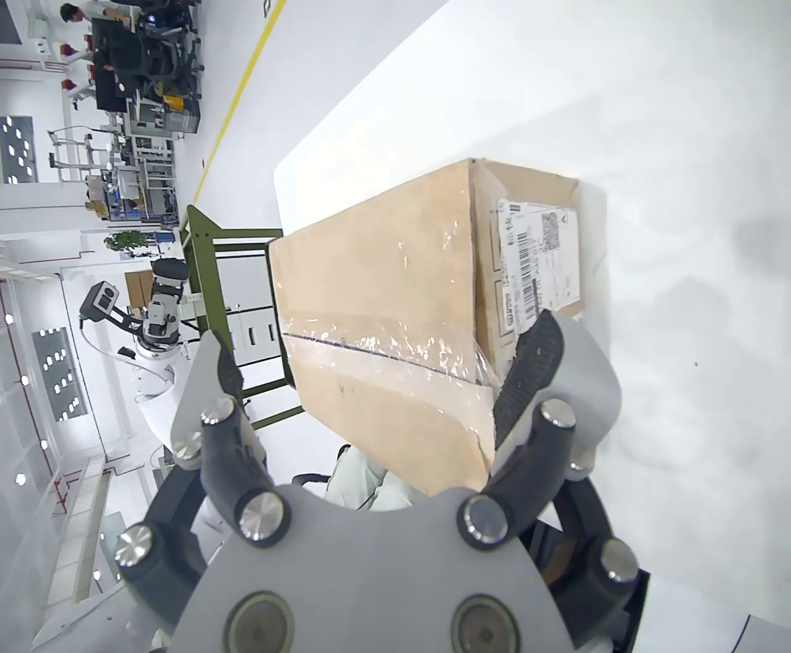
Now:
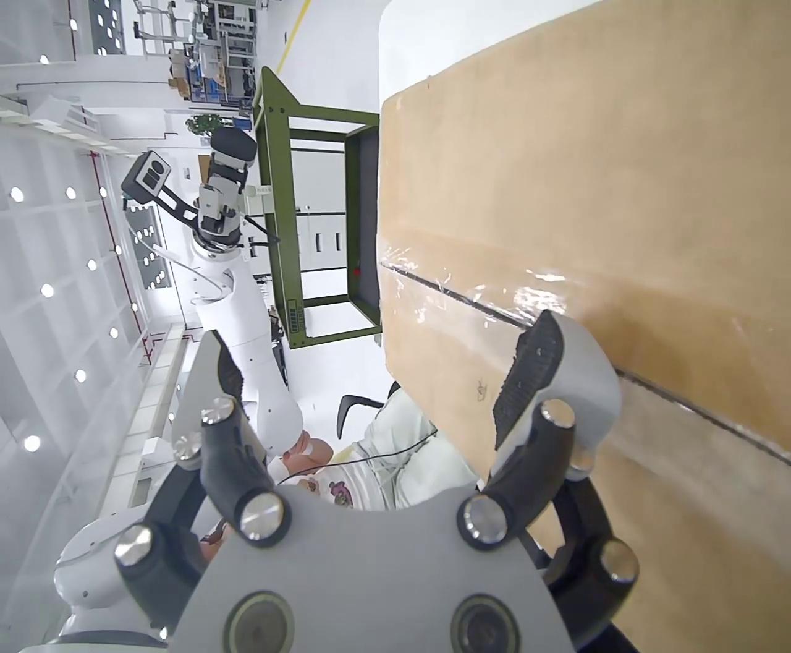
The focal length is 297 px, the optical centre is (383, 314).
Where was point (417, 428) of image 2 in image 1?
[364, 485]
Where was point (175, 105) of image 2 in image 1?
[92, 225]
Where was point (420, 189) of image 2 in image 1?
[297, 287]
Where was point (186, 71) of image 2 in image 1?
[104, 194]
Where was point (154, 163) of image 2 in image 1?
[106, 289]
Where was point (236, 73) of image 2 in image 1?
[156, 193]
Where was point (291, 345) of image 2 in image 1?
hidden
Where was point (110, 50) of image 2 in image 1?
[21, 178]
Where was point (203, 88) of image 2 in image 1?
[122, 208]
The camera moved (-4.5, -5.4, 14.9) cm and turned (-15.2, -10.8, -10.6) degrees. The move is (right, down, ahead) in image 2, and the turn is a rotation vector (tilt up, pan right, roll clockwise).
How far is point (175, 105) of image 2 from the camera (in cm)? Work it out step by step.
Match in image 1: (92, 225)
Lens distortion: too large to triangulate
Estimated depth: about 456.4 cm
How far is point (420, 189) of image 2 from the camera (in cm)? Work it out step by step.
Match in image 1: (297, 287)
Lens distortion: small
With the camera's turn undone = (297, 287) rotated by (15.2, 10.8, 10.6) degrees = (366, 195)
Disparity in x = 366 - 420 = -54 px
Pixels from centre = 366 - 383 = -17 px
Depth = (focal length * move right - pixels from centre * move ahead) / disparity = (297 * (-4.5) - (-17) * 14.9) / (-54) = (-1336.5 - (-253.3)) / (-54) = -1083.2 / (-54) = 20.1 cm
